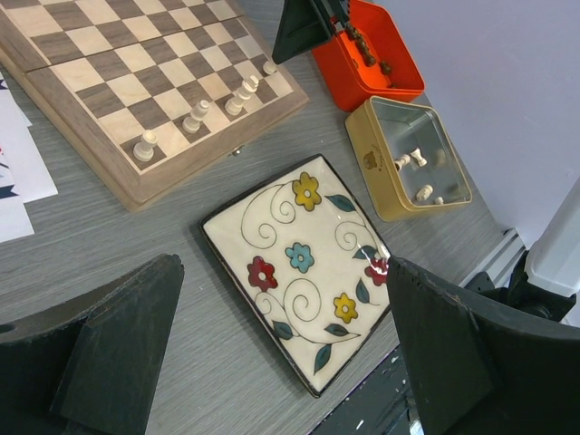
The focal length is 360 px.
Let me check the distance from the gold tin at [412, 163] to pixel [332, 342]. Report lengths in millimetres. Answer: Roughly 370 mm
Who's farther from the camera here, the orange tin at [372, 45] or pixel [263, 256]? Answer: The orange tin at [372, 45]
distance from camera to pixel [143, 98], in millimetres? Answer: Roughly 347 mm
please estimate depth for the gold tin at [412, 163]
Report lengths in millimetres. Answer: Roughly 619 mm
